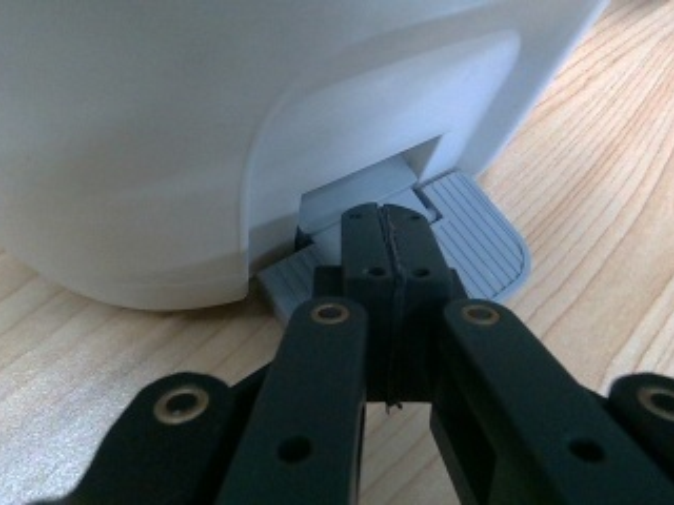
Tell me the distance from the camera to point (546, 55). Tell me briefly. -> 98 millimetres.
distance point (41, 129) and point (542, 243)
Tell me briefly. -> approx 129 millimetres
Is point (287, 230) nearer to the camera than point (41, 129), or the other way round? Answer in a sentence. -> That would be point (41, 129).
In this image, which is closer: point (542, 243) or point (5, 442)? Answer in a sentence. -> Point (5, 442) is nearer.
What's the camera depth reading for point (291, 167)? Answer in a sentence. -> It's roughly 82 millimetres from the lens.
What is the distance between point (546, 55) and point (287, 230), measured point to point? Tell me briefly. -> Around 68 millimetres, point to point.
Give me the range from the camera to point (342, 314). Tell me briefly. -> Around 76 millimetres.
